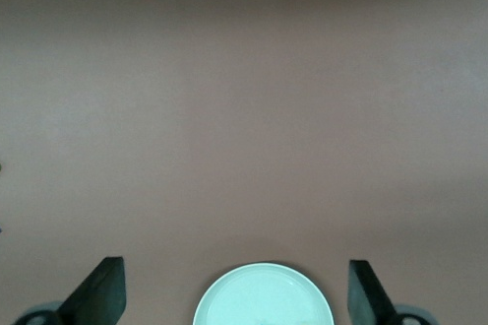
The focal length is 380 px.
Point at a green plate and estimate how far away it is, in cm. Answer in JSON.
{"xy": [253, 314], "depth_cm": 54.8}
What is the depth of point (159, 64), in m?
0.557
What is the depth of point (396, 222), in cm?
55.2
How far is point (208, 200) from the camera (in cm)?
55.3
